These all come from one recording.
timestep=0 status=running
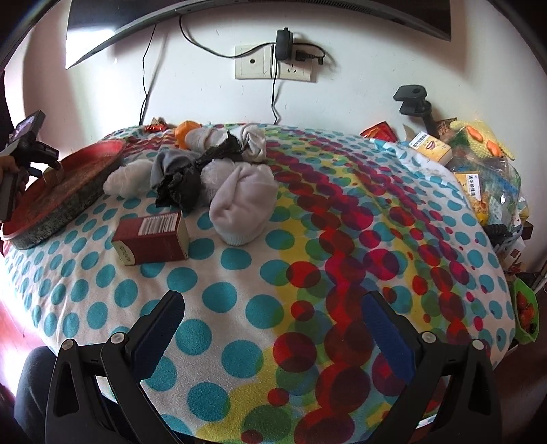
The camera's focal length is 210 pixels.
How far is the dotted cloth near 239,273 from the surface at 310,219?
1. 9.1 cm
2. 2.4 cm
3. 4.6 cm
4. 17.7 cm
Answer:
1
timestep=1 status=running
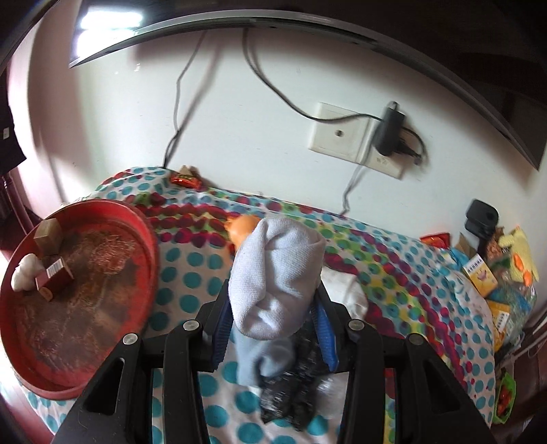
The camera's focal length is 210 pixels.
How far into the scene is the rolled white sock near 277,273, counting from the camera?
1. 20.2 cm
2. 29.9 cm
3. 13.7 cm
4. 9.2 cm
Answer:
4
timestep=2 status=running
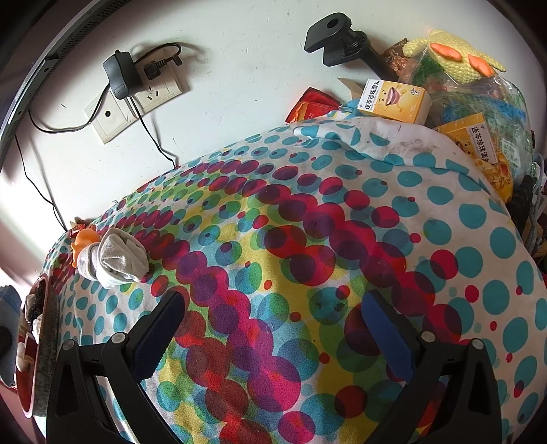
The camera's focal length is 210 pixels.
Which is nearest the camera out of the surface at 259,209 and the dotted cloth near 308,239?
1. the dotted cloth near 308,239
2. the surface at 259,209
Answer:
1
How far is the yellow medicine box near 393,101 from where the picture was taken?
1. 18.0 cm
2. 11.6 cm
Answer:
1
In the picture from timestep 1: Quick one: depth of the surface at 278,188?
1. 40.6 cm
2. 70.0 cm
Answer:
1
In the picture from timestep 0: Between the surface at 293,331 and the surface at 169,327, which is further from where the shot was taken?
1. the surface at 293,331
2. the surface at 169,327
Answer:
1
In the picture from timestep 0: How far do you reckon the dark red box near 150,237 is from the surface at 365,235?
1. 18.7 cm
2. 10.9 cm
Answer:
1
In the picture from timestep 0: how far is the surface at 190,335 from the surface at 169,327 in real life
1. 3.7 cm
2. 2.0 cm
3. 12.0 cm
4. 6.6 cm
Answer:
1
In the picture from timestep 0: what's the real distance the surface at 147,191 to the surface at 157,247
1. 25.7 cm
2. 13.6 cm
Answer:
2
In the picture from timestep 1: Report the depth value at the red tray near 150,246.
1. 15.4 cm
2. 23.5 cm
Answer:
2
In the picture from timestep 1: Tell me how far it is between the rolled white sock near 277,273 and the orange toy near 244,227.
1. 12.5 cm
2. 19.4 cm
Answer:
2
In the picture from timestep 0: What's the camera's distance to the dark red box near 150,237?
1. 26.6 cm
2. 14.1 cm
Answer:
2
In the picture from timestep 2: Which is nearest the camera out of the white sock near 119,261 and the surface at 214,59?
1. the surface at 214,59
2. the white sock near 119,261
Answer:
2
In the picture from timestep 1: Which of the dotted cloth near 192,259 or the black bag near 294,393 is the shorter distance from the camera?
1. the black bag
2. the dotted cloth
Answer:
1
